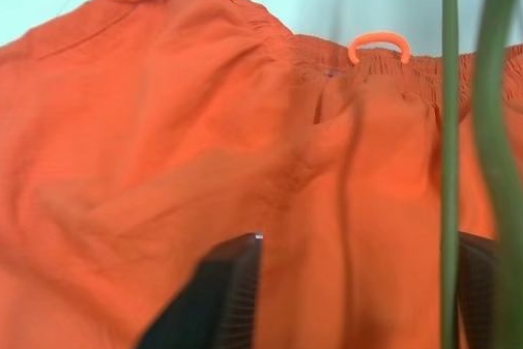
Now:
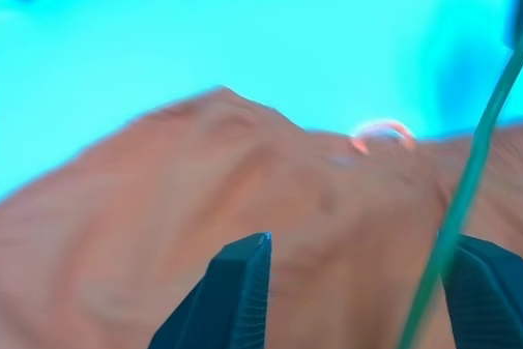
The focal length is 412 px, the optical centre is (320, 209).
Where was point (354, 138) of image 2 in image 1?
[349, 47]
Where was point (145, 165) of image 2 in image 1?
[110, 55]
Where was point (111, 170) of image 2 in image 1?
[69, 57]
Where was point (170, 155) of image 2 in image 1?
[140, 46]
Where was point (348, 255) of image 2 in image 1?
[340, 170]
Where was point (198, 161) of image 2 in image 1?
[173, 55]
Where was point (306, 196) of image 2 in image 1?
[295, 104]
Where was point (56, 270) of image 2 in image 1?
[7, 166]
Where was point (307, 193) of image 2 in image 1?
[296, 101]
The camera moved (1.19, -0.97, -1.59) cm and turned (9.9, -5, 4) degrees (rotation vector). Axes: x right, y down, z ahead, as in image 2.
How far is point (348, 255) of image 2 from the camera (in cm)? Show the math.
In image 1: (340, 170)
Lens distortion: small
Without the rotation = (340, 170) rotated by (-9.9, 5, -4) degrees = (376, 239)
Parallax in x = 376 − 348 = 28 px
Pixels from centre = 376 − 320 = 56 px
Depth = (focal length × move right − pixels from centre × move ahead) / parallax = (412 × 1.19 − 56 × (-1.59)) / 28 = (490.28 − (-89.04)) / 28 = 579.32 / 28 = 20.7 cm
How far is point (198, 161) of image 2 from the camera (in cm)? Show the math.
In image 1: (173, 55)
Lens distortion: small
Without the rotation = (173, 55) rotated by (-9.9, 5, -4) degrees = (211, 143)
Parallax in y = 143 − 161 = -18 px
Pixels from centre = 143 − 209 = -66 px
Depth = (focal length × move down − pixels from centre × move ahead) / parallax = (412 × (-0.97) − (-66) × (-1.59)) / (-18) = (-399.64 − 104.94) / (-18) = -504.58 / (-18) = 28.0 cm
